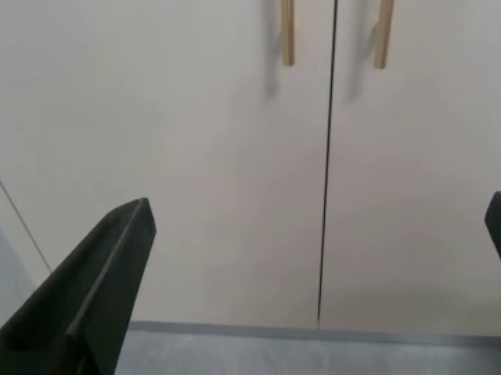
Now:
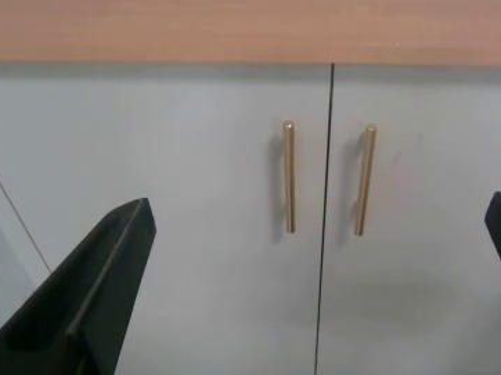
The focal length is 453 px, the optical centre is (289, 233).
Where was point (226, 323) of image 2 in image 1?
[209, 229]
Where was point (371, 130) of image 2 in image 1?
out of view
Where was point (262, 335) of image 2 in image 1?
[254, 249]
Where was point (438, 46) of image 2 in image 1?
out of view
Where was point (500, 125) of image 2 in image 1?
out of view
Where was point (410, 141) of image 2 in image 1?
out of view
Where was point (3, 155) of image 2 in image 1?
out of view
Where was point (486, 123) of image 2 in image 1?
out of view
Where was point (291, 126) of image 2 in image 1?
out of view
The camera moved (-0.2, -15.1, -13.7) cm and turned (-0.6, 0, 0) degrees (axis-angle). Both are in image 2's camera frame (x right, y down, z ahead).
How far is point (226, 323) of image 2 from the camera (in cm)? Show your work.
In image 1: (209, 229)
Lens distortion: small
With the camera's turn undone = (209, 229) rotated by (0.6, 0, 0) degrees = (209, 224)
Disparity in y = 224 - 323 = -99 px
Pixels from centre = 224 - 233 = -9 px
Depth = (focal length * move down - pixels from centre * move ahead) / disparity = (453 * (-15.1) - (-9) * (-13.7)) / (-99) = (-6840.3 - 123.3) / (-99) = -6963.6 / (-99) = 70.3 cm
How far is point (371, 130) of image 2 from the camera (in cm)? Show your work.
In image 1: out of view, so can't triangulate
Estimated depth ≈ 44.2 cm
